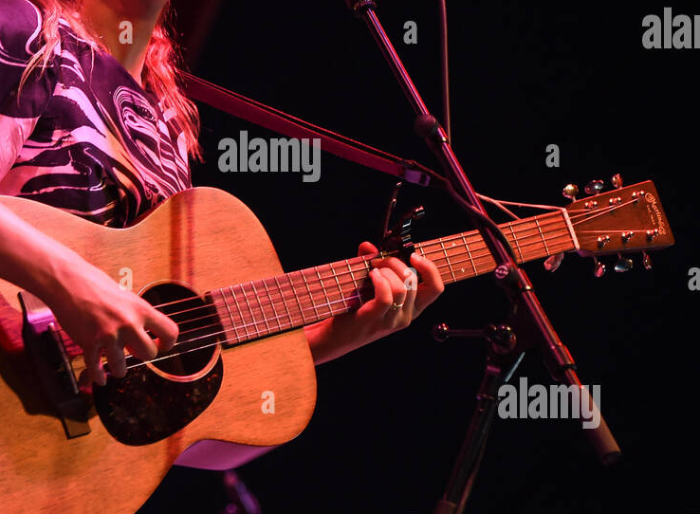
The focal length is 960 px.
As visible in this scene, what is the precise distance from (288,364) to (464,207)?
563 mm

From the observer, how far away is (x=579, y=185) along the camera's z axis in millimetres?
4034

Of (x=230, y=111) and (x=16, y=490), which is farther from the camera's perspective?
(x=230, y=111)

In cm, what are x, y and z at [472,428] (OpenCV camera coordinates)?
(26, 37, 213)

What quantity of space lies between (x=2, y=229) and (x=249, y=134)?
2152 millimetres

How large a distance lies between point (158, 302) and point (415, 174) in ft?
2.80

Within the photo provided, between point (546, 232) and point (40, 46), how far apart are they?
1.43 metres

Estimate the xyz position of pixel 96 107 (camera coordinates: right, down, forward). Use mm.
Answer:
(-576, -339, 2125)

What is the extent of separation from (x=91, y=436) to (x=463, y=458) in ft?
2.62

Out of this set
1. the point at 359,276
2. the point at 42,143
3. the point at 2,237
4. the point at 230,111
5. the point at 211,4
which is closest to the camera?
the point at 2,237

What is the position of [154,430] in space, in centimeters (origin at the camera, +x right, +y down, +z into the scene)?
(-40, 35, 193)

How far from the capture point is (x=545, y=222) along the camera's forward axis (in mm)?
2692

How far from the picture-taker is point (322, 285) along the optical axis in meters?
2.35

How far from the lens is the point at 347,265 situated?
243 centimetres

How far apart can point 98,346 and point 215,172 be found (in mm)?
2003

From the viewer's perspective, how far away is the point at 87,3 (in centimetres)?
234

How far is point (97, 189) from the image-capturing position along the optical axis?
80.1 inches

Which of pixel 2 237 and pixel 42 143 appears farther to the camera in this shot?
pixel 42 143

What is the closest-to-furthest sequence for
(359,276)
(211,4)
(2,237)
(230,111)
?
(2,237) < (359,276) < (230,111) < (211,4)

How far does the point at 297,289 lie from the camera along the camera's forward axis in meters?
2.28

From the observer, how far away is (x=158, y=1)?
2.39 m

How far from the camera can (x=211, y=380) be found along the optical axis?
2054mm
